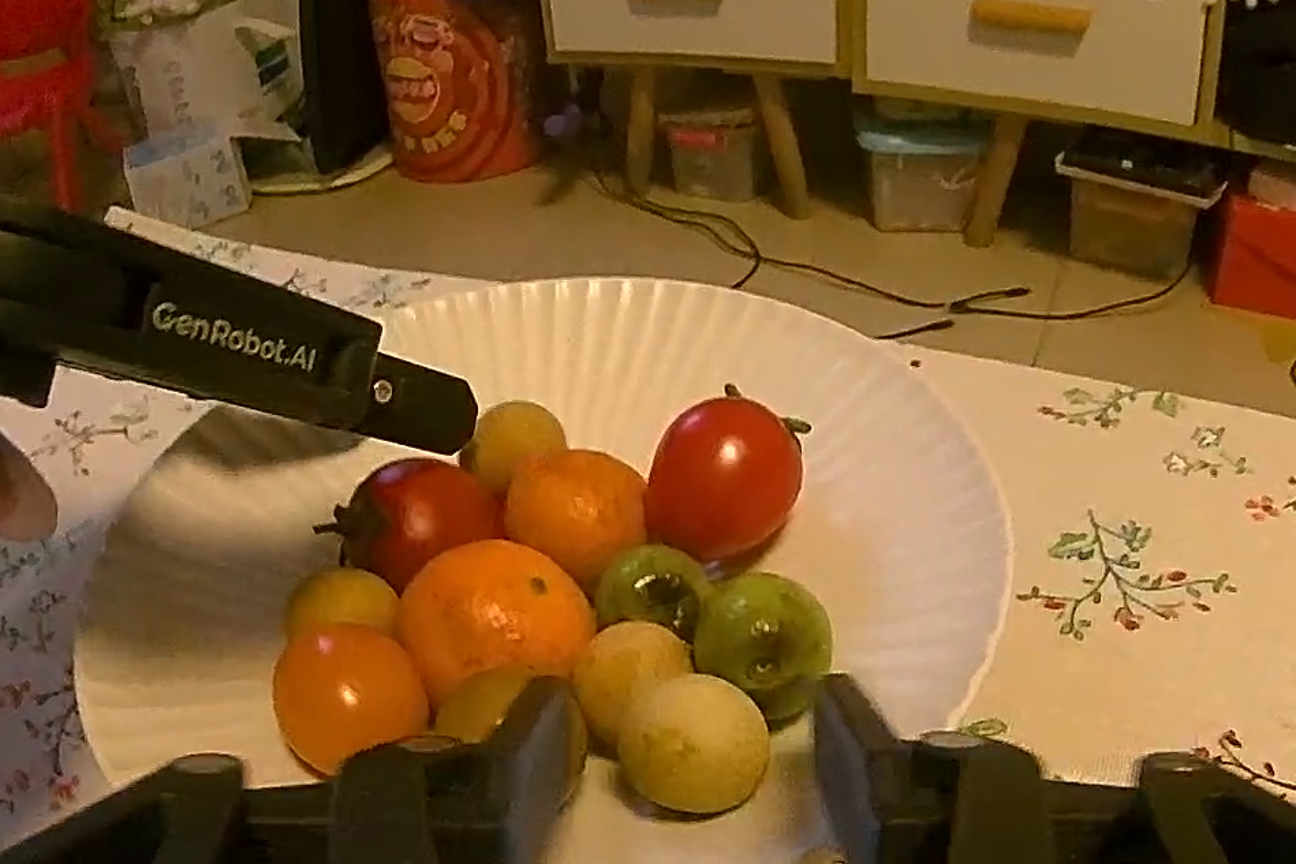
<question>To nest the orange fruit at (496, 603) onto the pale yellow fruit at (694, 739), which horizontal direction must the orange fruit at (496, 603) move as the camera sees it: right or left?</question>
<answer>right</answer>
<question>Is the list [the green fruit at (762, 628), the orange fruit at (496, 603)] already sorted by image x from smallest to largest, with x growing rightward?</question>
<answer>no</answer>
